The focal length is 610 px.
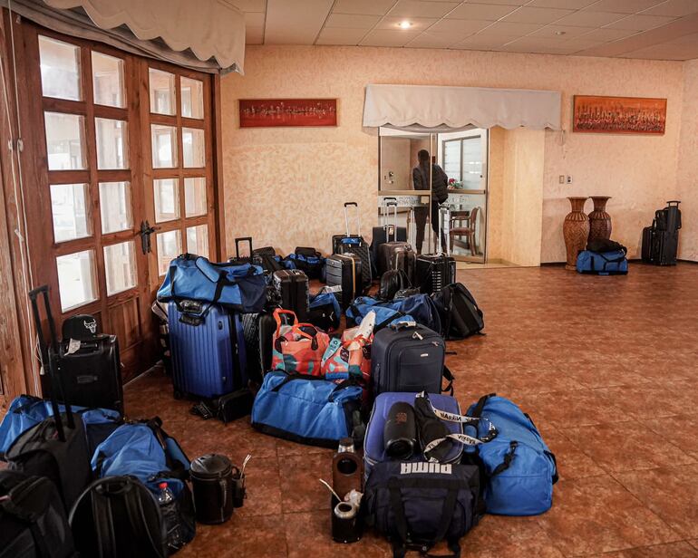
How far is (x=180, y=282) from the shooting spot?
11.7 ft

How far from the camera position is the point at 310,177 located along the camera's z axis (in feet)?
25.6

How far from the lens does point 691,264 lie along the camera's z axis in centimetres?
884

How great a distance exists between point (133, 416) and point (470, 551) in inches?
81.7

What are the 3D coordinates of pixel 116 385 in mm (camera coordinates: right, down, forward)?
(-1188, 544, 3127)

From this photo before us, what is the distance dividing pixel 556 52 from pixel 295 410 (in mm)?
7036

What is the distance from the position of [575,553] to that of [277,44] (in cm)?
671

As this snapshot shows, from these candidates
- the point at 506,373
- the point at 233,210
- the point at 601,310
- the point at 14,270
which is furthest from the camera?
the point at 233,210

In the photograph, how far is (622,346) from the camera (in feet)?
15.4

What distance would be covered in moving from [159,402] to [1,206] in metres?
1.41

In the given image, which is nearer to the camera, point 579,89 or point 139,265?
point 139,265

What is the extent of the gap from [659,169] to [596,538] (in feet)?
26.4

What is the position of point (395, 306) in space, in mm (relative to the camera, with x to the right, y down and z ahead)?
(363, 215, 4766)

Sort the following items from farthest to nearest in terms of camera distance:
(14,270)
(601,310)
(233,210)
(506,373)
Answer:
(233,210), (601,310), (506,373), (14,270)

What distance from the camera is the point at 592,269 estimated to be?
26.3 ft

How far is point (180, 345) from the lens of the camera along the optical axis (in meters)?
3.62

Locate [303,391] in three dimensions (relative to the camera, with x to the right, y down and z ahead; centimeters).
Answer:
(-23, 57, 307)

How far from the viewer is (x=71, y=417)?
232cm

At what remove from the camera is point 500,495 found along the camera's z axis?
244 centimetres

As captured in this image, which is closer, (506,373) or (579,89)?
(506,373)

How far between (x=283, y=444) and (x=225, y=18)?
3.75 metres

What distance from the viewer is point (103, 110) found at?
12.1ft

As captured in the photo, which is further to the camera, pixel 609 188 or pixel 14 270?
pixel 609 188
